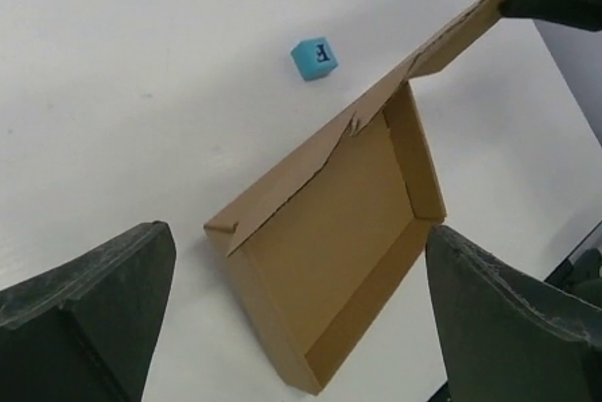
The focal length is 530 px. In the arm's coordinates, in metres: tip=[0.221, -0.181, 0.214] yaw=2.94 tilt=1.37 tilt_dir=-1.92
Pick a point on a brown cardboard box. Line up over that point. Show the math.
Brown cardboard box: at (322, 239)
Where the gripper would land: (111, 324)
Gap right in the image ≈ 0.138 m
Gap up in the image ≈ 0.072 m
Image right, in the arm's axes = (cos(yaw), sin(yaw)) = (cos(2.94), sin(2.94)) = (-0.980, 0.200)
Image up, in the arm's axes = (-sin(yaw), cos(yaw)) = (-0.200, -0.980)
Move = gap right × image right + gap up × image up = 0.138 × (-0.980, 0.200) + 0.072 × (-0.200, -0.980) = (-0.150, -0.043) m
Goal = tip + move = (0.221, -0.181) + (-0.150, -0.043) = (0.071, -0.224) m
Length of the move = √((-0.150)² + (-0.043)²) = 0.156 m
Lined up to begin with (within 0.02 m)? 0.156 ≥ 0.02, so no
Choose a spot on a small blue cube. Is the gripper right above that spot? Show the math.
Small blue cube: at (313, 54)
Where the gripper would land: (111, 324)
Gap right in the image ≈ 0.125 m
Gap up in the image ≈ 0.233 m
Image right, in the arm's axes = (cos(yaw), sin(yaw)) = (cos(2.94), sin(2.94)) = (-0.980, 0.200)
Image up, in the arm's axes = (-sin(yaw), cos(yaw)) = (-0.200, -0.980)
Move = gap right × image right + gap up × image up = 0.125 × (-0.980, 0.200) + 0.233 × (-0.200, -0.980) = (-0.169, -0.203) m
Goal = tip + move = (0.221, -0.181) + (-0.169, -0.203) = (0.052, -0.384) m
Length of the move = √((-0.169)² + (-0.203)²) = 0.264 m
Lined up (within 0.02 m)? 0.264 ≥ 0.02, so no
